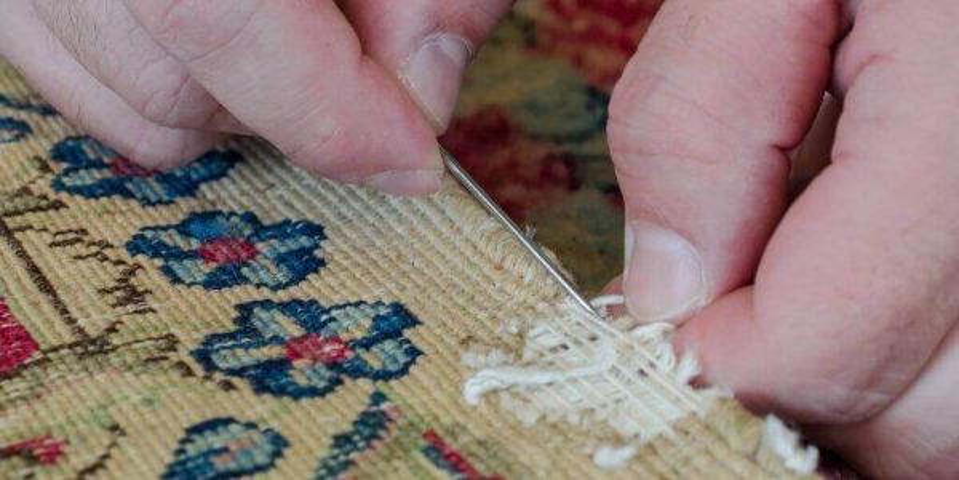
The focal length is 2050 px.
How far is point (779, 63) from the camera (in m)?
0.194
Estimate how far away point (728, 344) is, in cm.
19.0
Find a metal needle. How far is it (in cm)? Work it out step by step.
Position in the image: (513, 229)
Opposite edges: (440, 149), (595, 314)
Span in pixels = √((595 − 440)² + (314 − 149)²) = 226 px
True span ≈ 2.5 cm
Distance = focal length × true span / span in pixels = 2050 × 2.5 / 226 = 22.7 cm
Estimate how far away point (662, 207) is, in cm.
19.7
